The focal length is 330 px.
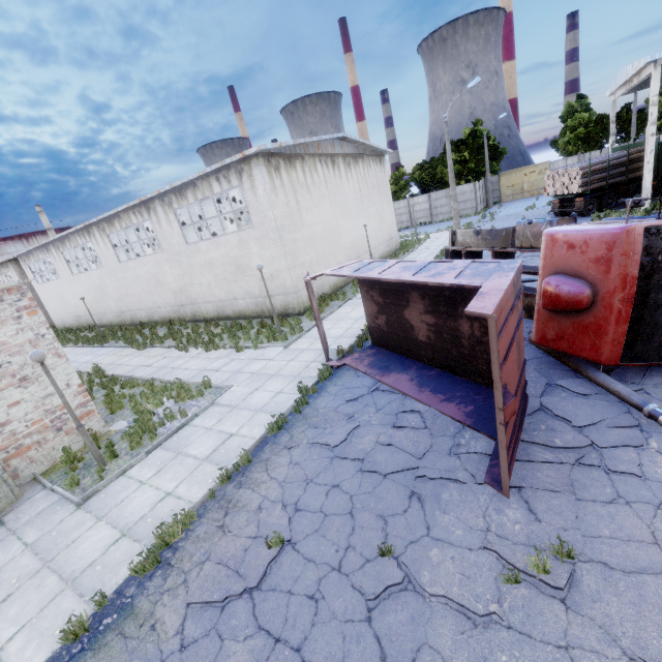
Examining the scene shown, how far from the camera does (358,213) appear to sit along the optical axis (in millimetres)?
23438

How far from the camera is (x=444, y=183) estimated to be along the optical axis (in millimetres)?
44250

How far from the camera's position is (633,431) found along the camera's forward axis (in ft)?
18.9

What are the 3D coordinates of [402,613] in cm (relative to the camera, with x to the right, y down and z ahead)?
(90, 354, 414)

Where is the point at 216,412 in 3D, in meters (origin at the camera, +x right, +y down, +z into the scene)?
(-3.50, 2.49, 10.14)

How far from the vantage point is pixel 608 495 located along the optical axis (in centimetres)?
488

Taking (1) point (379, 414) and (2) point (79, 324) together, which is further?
(2) point (79, 324)

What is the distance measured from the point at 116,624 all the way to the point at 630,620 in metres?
6.64

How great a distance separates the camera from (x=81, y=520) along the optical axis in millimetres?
7117

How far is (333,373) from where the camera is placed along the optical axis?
1062cm

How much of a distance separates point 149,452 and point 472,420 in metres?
8.17

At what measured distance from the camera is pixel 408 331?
31.6ft

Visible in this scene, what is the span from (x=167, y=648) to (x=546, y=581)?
195 inches

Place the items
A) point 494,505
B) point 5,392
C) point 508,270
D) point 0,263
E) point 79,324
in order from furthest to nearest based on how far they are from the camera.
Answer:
point 0,263 → point 79,324 → point 5,392 → point 508,270 → point 494,505

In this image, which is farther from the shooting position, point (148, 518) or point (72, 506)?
point (72, 506)

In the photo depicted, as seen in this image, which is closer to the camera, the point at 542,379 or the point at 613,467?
the point at 613,467

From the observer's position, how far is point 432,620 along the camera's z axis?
13.1 ft

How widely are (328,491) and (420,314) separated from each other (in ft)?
16.4

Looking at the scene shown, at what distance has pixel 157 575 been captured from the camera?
5.46 metres

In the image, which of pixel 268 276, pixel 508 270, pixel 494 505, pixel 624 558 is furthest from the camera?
pixel 268 276

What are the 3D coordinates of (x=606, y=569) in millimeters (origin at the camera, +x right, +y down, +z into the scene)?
(3374, 2918, 4051)

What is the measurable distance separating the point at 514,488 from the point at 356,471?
108 inches

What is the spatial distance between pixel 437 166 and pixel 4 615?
51.6m
